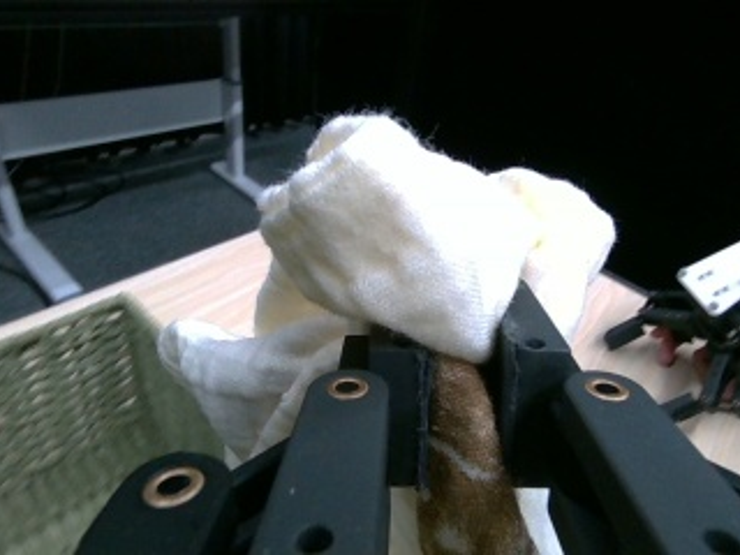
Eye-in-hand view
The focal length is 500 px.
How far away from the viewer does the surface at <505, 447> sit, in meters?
0.081 meters
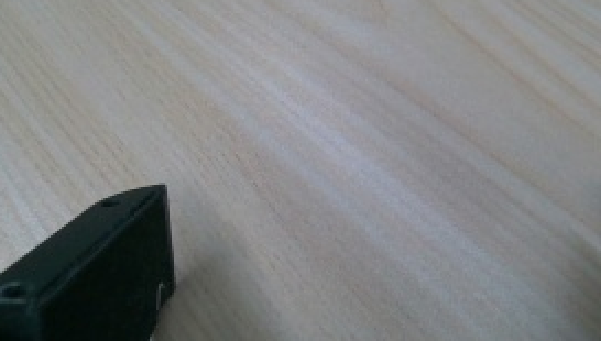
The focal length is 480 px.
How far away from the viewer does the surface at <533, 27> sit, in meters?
0.126 meters
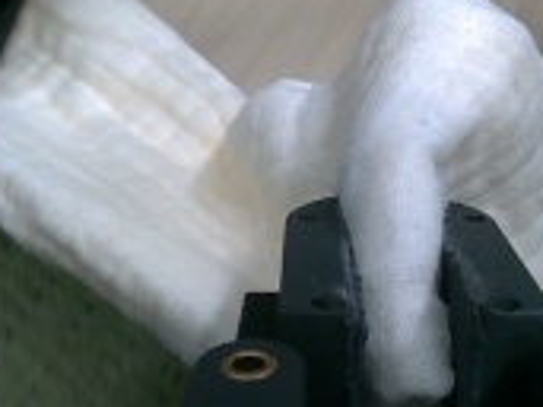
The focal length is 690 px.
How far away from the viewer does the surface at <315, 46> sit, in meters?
0.425 meters
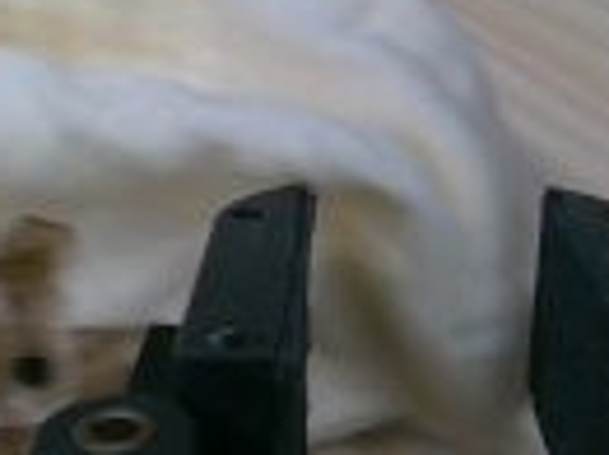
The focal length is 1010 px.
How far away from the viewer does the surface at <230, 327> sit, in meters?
0.075 meters
